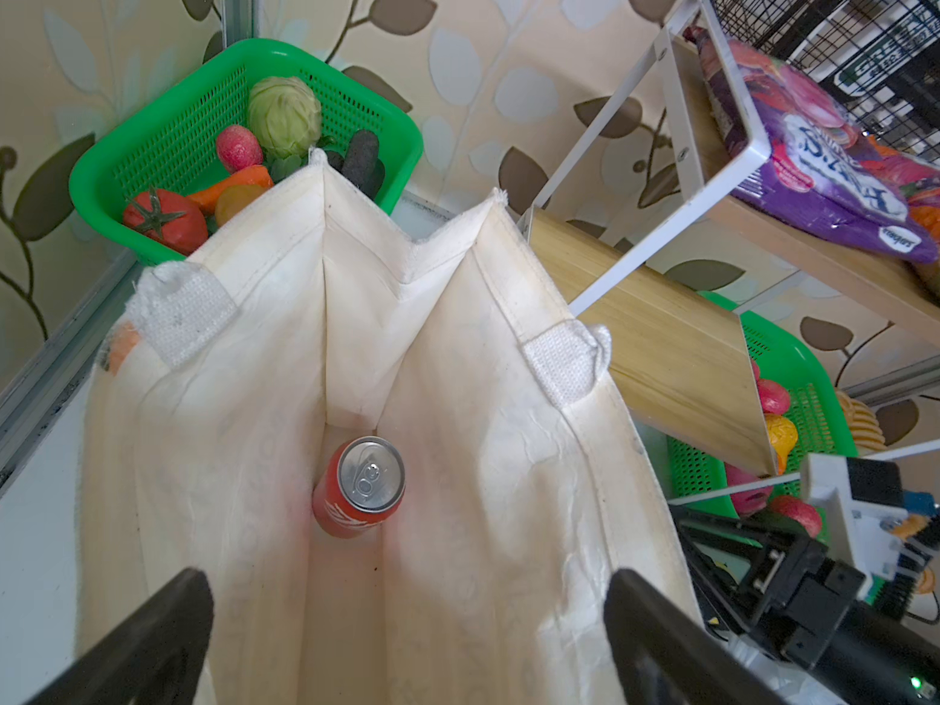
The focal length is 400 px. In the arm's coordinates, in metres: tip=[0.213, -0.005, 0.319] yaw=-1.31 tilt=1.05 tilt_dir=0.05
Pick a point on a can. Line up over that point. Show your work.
Can: at (356, 497)
Spot straight below the gripper: (285, 618)
Error right in the image: about 0.035 m
Error up in the image: about 0.071 m
Image right, in the arm's axes = (cos(yaw), sin(yaw)) = (cos(-1.31), sin(-1.31)) = (0.258, -0.966)
Image up, in the arm's axes = (-sin(yaw), cos(yaw)) = (0.966, 0.258)
Move = error right * image right + error up * image up = 0.035 * (0.258, -0.966) + 0.071 * (0.966, 0.258) = (0.078, -0.015) m
New position = tip + move = (0.213, -0.005) + (0.078, -0.015) = (0.291, -0.020) m
Distance to move = sqrt(0.078^2 + (-0.015)^2) = 0.079 m
Lined up to begin with (within 0.02 m)? 0.079 >= 0.02, so no
